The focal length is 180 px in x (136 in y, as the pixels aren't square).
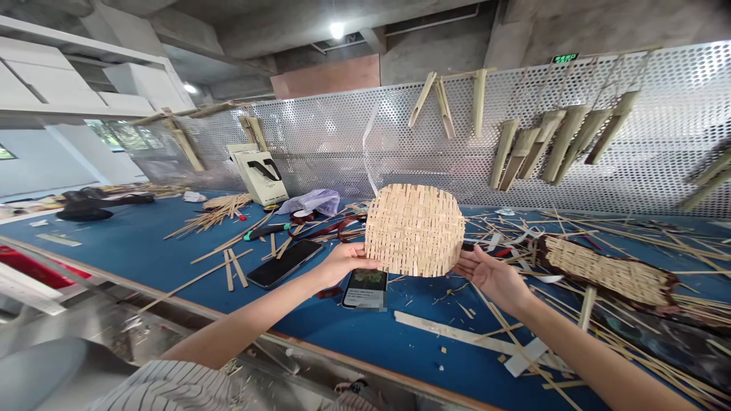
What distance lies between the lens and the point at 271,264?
0.419 m

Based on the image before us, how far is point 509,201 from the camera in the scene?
0.629 meters

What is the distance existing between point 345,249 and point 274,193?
0.638 metres

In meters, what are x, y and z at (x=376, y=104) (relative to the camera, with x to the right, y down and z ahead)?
(0.025, -0.427, 0.572)

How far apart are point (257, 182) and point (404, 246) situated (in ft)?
2.268

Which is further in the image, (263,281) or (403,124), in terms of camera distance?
(403,124)

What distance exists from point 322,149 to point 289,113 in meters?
0.197

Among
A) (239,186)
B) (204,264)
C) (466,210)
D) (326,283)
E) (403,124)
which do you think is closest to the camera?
(326,283)

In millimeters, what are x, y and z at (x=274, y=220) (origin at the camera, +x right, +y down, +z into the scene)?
(-347, 73, 661)

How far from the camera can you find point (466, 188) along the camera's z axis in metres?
0.645

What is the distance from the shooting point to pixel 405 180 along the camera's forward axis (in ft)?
2.224

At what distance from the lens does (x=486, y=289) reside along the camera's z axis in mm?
288

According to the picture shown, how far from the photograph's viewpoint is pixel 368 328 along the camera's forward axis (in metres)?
0.270

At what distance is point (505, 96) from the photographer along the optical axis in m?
0.470

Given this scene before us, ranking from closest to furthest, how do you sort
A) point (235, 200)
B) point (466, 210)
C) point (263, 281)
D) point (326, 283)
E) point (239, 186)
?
point (326, 283), point (263, 281), point (466, 210), point (235, 200), point (239, 186)

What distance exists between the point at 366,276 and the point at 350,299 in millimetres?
62

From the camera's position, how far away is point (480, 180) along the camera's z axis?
61.4cm

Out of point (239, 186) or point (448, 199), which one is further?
point (239, 186)

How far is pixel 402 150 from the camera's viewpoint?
62.8cm

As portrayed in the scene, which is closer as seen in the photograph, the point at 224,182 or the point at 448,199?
the point at 448,199

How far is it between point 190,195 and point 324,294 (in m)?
1.124

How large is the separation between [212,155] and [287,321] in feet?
3.997

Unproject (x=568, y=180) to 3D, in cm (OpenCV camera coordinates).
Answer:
(60.9, -9.9, 54.6)
